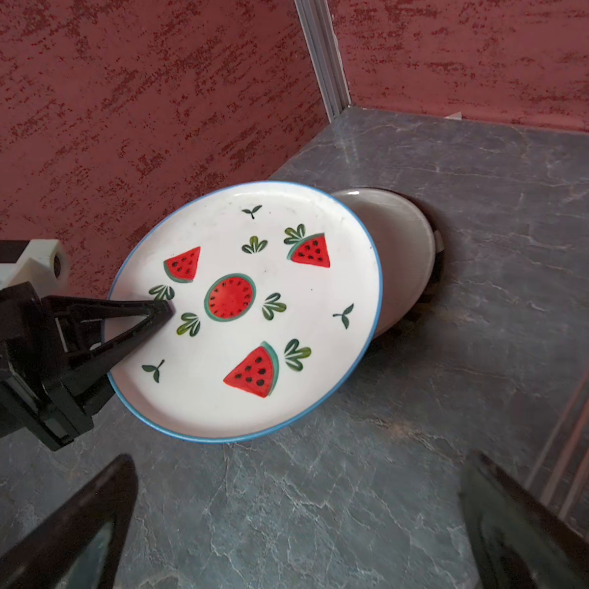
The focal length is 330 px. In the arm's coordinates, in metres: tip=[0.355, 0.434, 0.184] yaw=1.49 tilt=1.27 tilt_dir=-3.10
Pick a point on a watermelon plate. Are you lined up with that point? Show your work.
Watermelon plate: pixel (242, 306)
Going straight down, the gripper lands at: (392, 558)
Offset right in the image ≈ -0.064 m
Offset up in the image ≈ 0.133 m
Image right, in the arm's axes = (cos(yaw), sin(yaw)) = (cos(1.49), sin(1.49)) = (0.081, 0.997)
Image up, in the arm's axes = (-sin(yaw), cos(yaw)) = (-0.997, 0.081)
Move = offset right · image right + offset up · image up = -0.064 · (0.081, 0.997) + 0.133 · (-0.997, 0.081) = (-0.138, -0.053) m
New position = tip + move = (0.355, 0.434) + (-0.138, -0.053) = (0.217, 0.381) m
Distance to move = √((-0.138)² + (-0.053)²) = 0.148 m
Lined up (within 0.02 m)? 0.148 ≥ 0.02, so no
